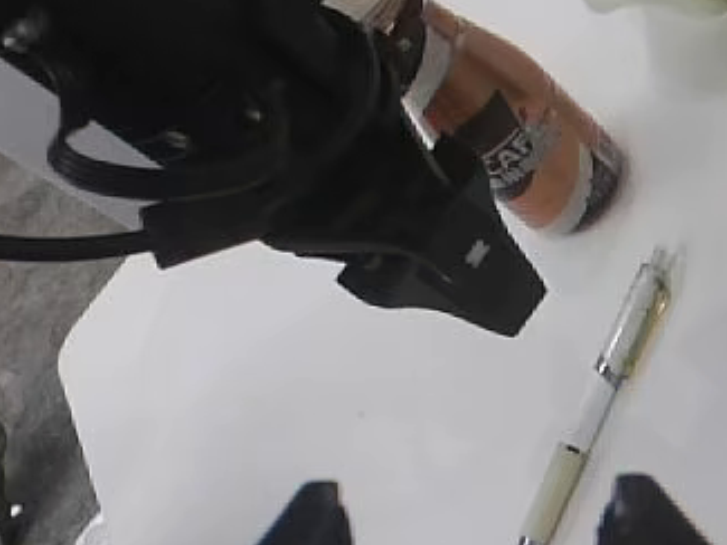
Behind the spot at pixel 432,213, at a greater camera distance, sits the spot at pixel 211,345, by thirty-seven centimetres.
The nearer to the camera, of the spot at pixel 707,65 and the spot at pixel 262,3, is the spot at pixel 262,3.
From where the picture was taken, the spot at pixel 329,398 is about fifty-eight centimetres away.
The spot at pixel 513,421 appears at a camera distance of forty-seven centimetres.
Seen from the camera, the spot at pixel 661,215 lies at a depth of forty-seven centimetres.
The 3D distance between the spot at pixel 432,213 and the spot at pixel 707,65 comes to twenty-three centimetres.
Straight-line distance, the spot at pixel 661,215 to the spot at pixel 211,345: thirty-three centimetres.
